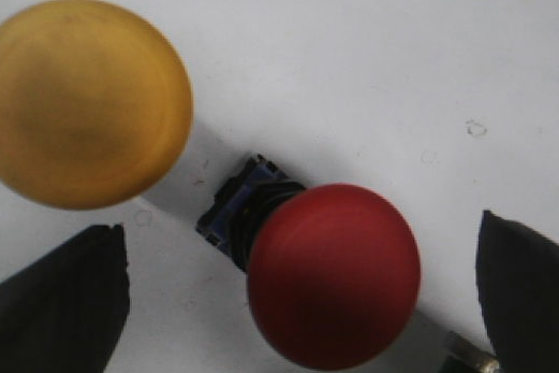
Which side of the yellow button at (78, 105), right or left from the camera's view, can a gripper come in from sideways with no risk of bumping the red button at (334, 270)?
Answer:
Left
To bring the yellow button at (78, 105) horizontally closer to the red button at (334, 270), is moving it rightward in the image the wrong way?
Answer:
No
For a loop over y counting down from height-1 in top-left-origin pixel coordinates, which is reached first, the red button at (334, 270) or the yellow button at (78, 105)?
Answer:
The red button
